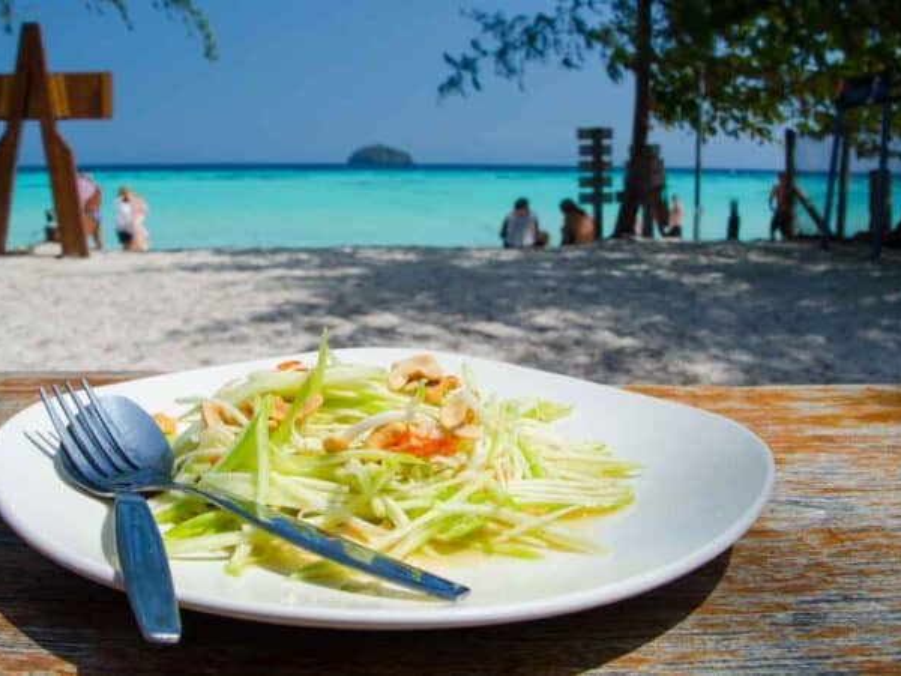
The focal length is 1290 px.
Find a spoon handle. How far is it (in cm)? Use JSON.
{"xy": [331, 544], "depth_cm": 43.1}
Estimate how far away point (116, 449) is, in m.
0.54
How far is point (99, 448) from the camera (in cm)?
54.2
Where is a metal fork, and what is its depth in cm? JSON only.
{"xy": [131, 508], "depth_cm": 46.5}
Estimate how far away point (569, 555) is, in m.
0.47
